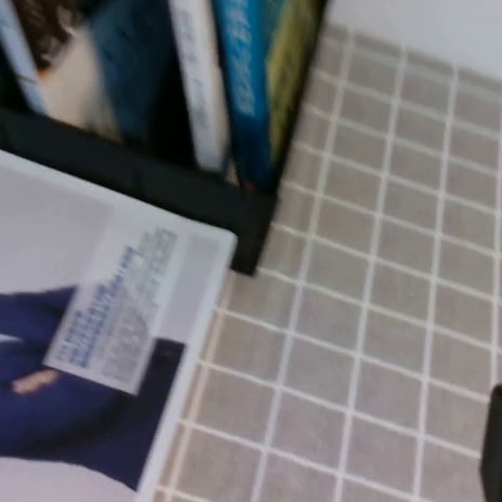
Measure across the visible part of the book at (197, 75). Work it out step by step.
Physical span ≈ 2.1 cm
Edges: (183, 78), (221, 72)
Span in the image = √((221 − 183)² + (78 − 72)²) = 38 px
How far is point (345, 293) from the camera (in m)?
0.472
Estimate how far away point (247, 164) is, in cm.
45.0
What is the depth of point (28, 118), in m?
0.373
